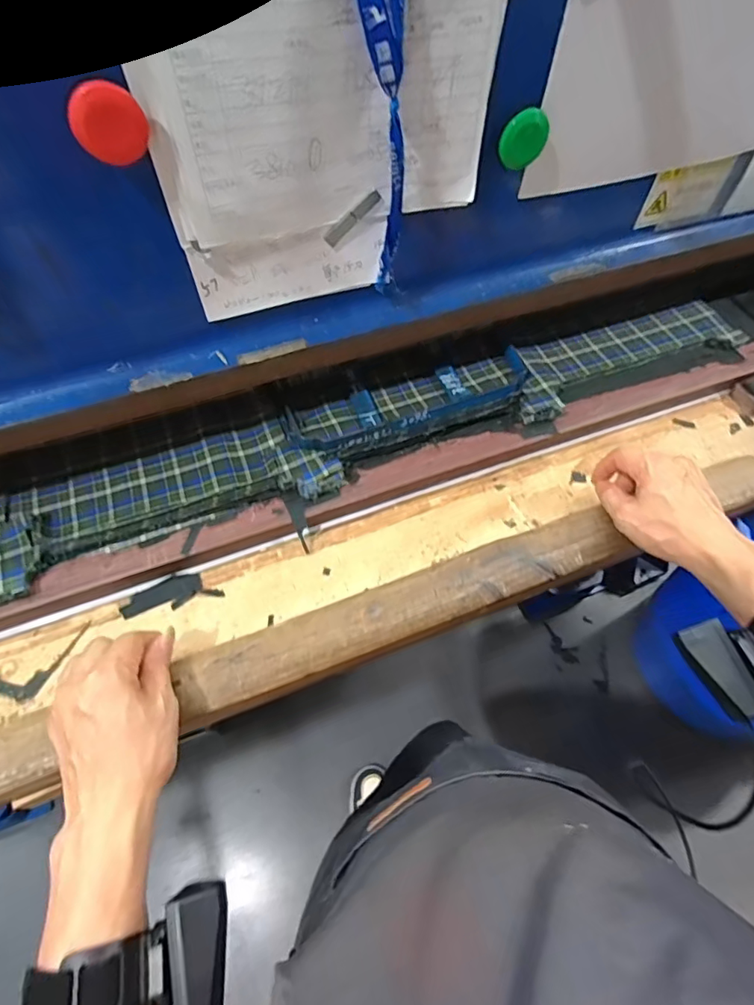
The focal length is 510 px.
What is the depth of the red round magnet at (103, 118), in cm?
28.8
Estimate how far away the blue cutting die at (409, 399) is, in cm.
53.5
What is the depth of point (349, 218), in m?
0.390
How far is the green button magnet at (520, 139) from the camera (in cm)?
38.3
